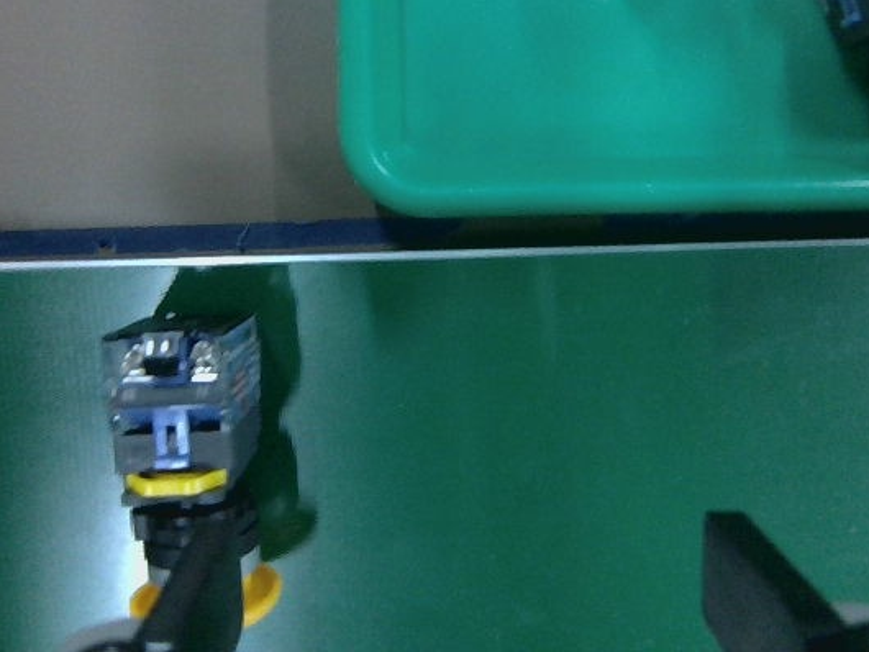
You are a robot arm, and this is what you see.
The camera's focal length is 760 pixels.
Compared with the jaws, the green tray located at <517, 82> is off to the right.
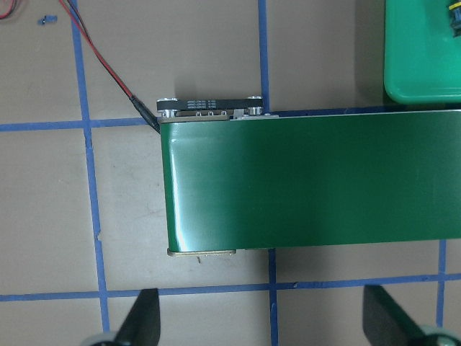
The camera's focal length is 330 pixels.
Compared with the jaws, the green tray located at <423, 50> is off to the right.
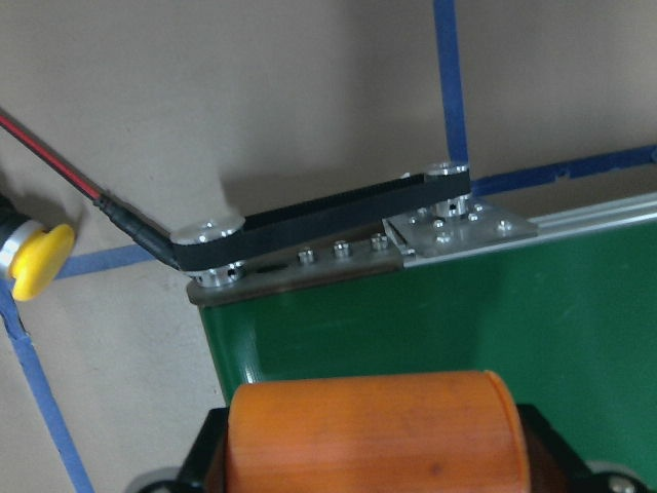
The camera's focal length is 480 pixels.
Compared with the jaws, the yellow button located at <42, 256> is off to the left.
